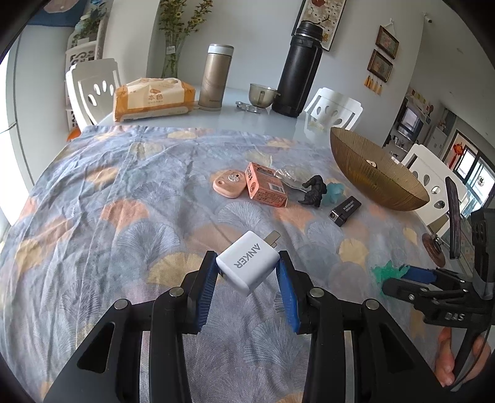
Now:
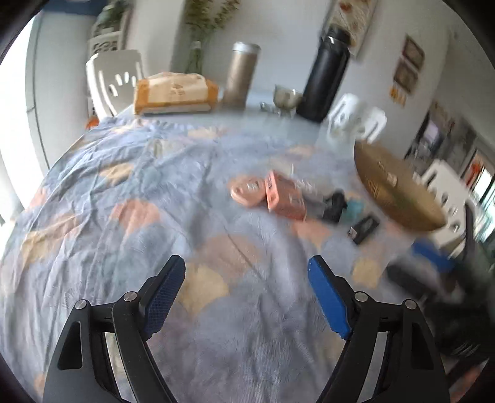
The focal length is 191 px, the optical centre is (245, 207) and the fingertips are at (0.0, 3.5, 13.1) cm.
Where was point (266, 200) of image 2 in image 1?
[247, 190]
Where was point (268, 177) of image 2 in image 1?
[247, 169]
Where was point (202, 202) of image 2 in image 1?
[186, 197]
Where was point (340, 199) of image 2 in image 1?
[319, 185]
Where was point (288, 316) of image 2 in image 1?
[280, 296]
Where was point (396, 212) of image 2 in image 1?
[376, 193]
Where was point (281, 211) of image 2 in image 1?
[263, 200]
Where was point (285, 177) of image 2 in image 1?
[264, 168]
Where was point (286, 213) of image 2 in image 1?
[268, 201]
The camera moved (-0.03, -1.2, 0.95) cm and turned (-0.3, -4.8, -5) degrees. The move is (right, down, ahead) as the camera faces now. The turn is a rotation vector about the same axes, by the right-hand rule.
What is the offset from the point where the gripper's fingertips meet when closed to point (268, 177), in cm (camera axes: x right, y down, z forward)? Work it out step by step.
Match in image 1: (247, 169)
Lens distortion: small
Corrected for the turn = (247, 169) rotated by (0.3, 4.8, 5) degrees = (266, 169)
Disparity in y = 169 - 177 = -8 px, too small to triangulate
Depth by eye: about 23.1 cm
Right of the camera = (x - centre x) * depth / focal length = (268 - 245) * 23.1 / 191 = 2.8 cm
Down from the camera = (y - centre y) * depth / focal length = (177 - 207) * 23.1 / 191 = -3.6 cm
From the fingertips = (right, down, depth) - fingertips = (2.8, -3.6, 23.1) - (0.0, 3.5, 13.1) = (2.8, -7.1, 10.0) cm
Is that point where the fingertips would close? no
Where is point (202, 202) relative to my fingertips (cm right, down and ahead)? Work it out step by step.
Match in image 1: (186, 197)
Lens distortion: too large to triangulate
Depth by eye: about 19.7 cm
Right of the camera = (x - centre x) * depth / focal length = (202 - 245) * 19.7 / 191 = -4.4 cm
Down from the camera = (y - centre y) * depth / focal length = (202 - 207) * 19.7 / 191 = -0.5 cm
From the fingertips = (right, down, depth) - fingertips = (-4.4, -0.5, 19.7) - (0.0, 3.5, 13.1) = (-4.4, -4.0, 6.6) cm
Is that point where the fingertips would close? no
